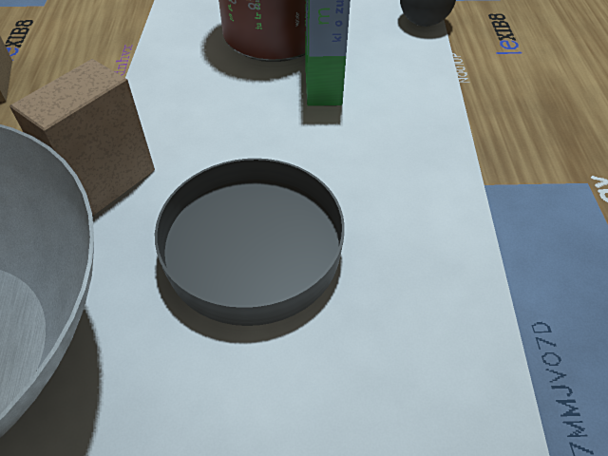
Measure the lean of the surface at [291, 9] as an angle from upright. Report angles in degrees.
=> 0°
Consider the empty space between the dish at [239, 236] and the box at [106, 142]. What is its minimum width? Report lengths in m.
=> 0.034 meters
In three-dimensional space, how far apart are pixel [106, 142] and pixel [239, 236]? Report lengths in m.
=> 0.080 meters
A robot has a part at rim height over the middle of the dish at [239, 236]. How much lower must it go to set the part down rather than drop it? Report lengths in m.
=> 0.014 meters
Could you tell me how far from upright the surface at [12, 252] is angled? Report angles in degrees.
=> 38°
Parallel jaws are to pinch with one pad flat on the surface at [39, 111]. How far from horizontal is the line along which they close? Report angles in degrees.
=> 90°
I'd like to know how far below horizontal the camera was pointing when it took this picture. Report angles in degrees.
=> 52°
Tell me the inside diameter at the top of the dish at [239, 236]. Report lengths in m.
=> 0.088 meters
